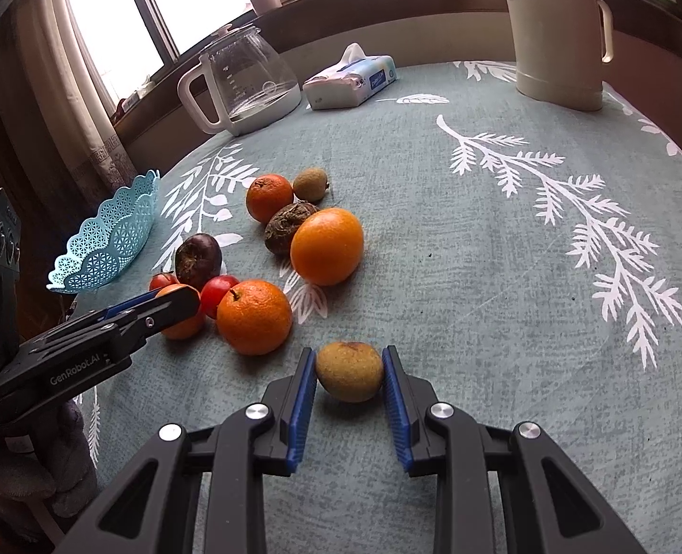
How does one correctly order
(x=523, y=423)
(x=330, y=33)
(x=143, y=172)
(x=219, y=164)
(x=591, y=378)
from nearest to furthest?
1. (x=523, y=423)
2. (x=591, y=378)
3. (x=219, y=164)
4. (x=330, y=33)
5. (x=143, y=172)

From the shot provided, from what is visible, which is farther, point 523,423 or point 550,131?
point 550,131

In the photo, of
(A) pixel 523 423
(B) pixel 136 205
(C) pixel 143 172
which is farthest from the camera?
(C) pixel 143 172

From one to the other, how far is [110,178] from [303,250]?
42.53 inches

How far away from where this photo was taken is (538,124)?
203 mm

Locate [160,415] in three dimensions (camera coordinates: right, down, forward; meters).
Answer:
(-0.111, 0.084, 0.139)

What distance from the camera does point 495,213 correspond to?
156 millimetres

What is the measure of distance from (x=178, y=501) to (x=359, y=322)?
0.113 meters

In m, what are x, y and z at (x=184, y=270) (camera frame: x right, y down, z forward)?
(-0.118, -0.006, 0.198)

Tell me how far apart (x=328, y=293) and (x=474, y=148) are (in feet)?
0.546

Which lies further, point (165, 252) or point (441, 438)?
point (165, 252)

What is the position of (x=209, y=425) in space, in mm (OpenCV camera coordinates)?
(-68, 76, 126)

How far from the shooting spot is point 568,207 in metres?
0.139

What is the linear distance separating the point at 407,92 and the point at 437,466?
415mm

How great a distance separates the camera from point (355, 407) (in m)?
0.115

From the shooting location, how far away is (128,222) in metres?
0.240

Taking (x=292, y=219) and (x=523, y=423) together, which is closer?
(x=523, y=423)

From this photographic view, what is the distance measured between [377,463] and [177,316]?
13.0 cm

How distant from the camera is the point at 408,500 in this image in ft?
0.268

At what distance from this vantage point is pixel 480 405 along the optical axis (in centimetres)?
9.8

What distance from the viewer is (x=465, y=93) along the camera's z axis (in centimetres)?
28.6

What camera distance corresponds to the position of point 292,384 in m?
0.091

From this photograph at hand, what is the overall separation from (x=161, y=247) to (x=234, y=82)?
0.326 metres
